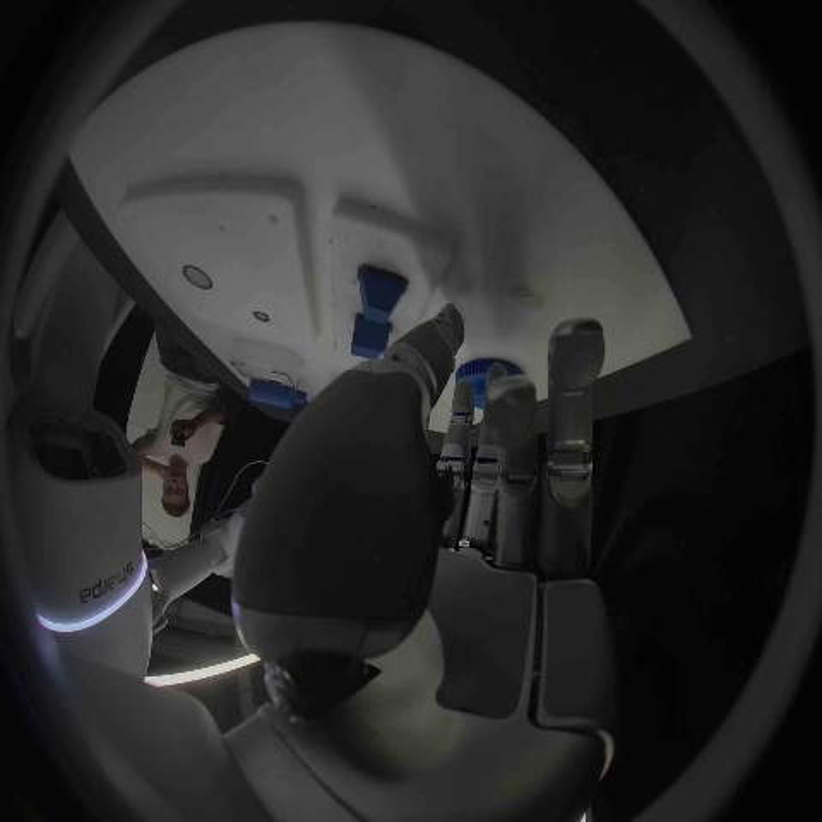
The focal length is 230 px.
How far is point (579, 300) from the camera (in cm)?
10.8
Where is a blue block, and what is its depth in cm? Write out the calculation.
Location: (381, 291)
Edges: (360, 290), (398, 302)
Size in pixels = √((398 - 360)² + (302 - 290)²) = 40 px
Actual size ≈ 1.9 cm
Distance from the camera = focal length · actual size / size in pixels = 230 · 1.9 / 40 = 10.9 cm
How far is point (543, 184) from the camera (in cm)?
6.2
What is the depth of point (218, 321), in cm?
15.0
